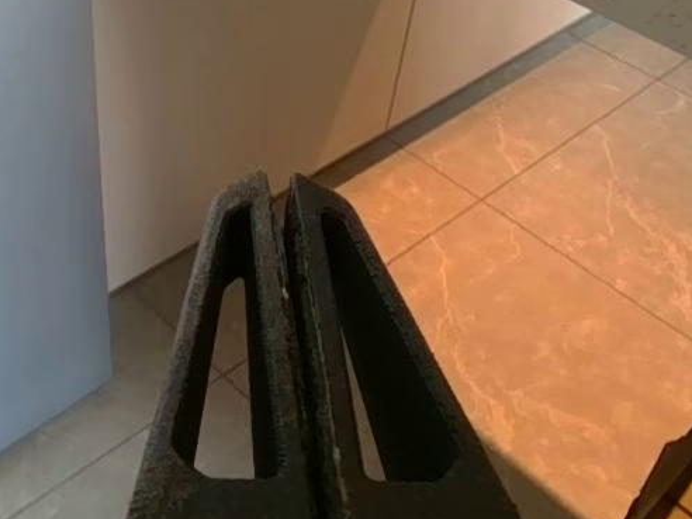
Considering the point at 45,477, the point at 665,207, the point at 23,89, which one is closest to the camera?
the point at 23,89

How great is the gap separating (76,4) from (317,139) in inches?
24.41

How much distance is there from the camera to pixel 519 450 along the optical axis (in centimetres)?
124.3

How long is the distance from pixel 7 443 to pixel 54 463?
6.5cm

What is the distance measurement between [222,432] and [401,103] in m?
0.626

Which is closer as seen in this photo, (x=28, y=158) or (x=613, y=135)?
(x=28, y=158)

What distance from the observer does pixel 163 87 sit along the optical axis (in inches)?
41.29

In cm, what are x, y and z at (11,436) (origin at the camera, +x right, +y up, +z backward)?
(-42.0, -22.2, -108.9)

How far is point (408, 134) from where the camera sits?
5.375ft

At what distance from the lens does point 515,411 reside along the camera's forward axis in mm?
1286

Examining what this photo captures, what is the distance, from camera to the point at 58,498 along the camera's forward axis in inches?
43.00

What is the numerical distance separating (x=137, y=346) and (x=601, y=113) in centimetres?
98.7

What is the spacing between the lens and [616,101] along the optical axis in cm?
178.1

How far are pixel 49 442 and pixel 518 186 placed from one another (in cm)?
88.4

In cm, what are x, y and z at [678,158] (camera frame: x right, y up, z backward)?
(57.2, 18.1, -169.4)

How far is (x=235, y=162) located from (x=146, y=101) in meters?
0.225

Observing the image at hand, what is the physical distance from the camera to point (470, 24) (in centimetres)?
150.7

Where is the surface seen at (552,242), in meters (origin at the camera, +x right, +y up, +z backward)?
(0.317, 0.030, -1.511)

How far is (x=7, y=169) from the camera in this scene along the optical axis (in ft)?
2.731

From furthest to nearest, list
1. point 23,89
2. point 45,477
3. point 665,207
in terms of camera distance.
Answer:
point 665,207
point 45,477
point 23,89

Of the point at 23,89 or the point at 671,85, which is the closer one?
the point at 23,89

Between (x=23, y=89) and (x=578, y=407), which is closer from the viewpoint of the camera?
(x=23, y=89)

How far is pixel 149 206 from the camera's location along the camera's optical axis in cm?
115.9
